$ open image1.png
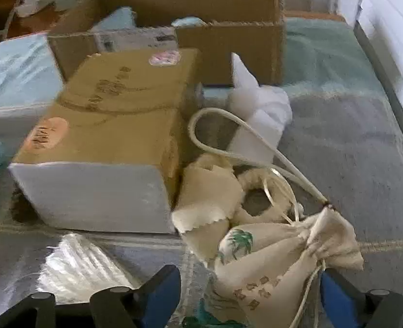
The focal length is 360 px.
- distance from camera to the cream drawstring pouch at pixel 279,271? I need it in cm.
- The depth is 15.6 cm.
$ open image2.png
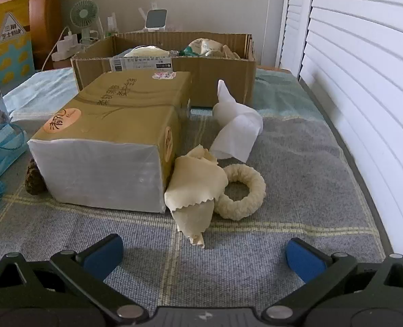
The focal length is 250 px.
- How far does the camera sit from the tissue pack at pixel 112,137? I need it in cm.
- The tissue pack at pixel 112,137 sits about 14.1 cm away.
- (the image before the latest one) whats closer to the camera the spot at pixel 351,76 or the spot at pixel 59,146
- The spot at pixel 59,146 is closest.
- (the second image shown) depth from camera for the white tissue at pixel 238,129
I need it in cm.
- The camera is 19.2 cm from the white tissue at pixel 238,129.
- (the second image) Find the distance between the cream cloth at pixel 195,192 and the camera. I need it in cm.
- The cream cloth at pixel 195,192 sits about 15.1 cm away.
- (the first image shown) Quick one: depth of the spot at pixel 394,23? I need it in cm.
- Approximately 32.0 cm.
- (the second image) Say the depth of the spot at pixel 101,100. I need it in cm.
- I'd say 17.8 cm.
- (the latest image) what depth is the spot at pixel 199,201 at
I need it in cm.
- About 14.9 cm from the camera.
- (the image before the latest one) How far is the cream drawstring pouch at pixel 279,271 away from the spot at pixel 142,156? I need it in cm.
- About 8.7 cm.
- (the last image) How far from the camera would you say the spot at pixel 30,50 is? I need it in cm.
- The depth is 72.3 cm.
